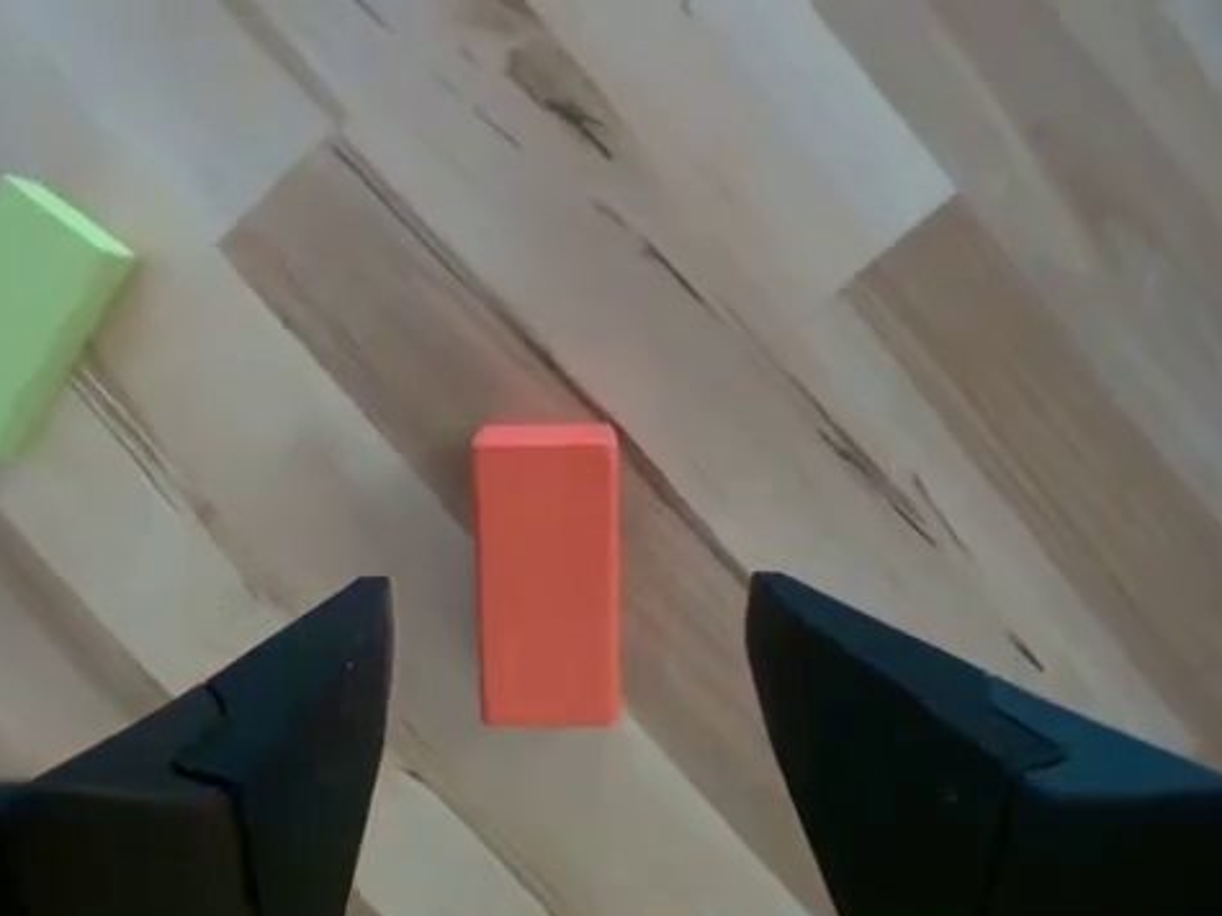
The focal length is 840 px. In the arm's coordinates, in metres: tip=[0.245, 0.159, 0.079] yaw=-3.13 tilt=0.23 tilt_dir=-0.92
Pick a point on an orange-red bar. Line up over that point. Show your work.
Orange-red bar: at (549, 572)
Going straight down, the gripper lands at: (594, 507)
Gap right in the picture ≈ -0.008 m
Gap up in the picture ≈ -0.014 m
Picture right, in the arm's axes = (cos(yaw), sin(yaw)) = (cos(-3.13), sin(-3.13)) = (-1.000, -0.012)
Picture up, in the arm's axes = (-sin(yaw), cos(yaw)) = (0.012, -1.000)
Move = gap right × picture right + gap up × picture up = -0.008 × (-1.000, -0.012) + (-0.014) × (0.012, -1.000) = (0.008, 0.014) m
Target = tip + move = (0.245, 0.159) + (0.008, 0.014) = (0.253, 0.173) m
Length of the move = √(0.008² + 0.014²) = 0.016 m
Lined up to begin with (within 0.02 m)? 0.016 < 0.02, so yes
